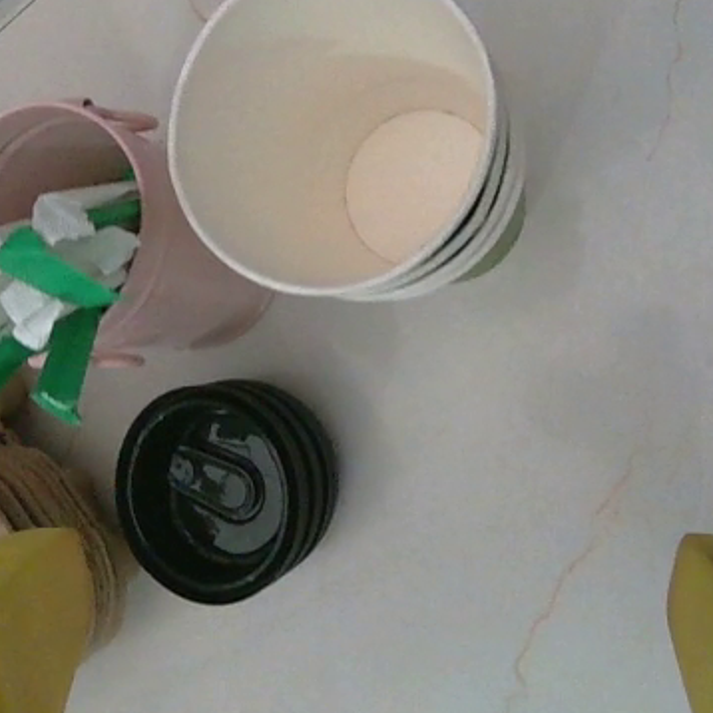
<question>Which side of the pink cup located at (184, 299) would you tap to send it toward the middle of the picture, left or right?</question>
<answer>left</answer>
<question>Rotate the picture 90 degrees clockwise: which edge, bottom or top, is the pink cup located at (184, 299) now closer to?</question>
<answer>top</answer>
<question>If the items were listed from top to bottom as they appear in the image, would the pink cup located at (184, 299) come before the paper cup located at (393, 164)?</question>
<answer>no</answer>
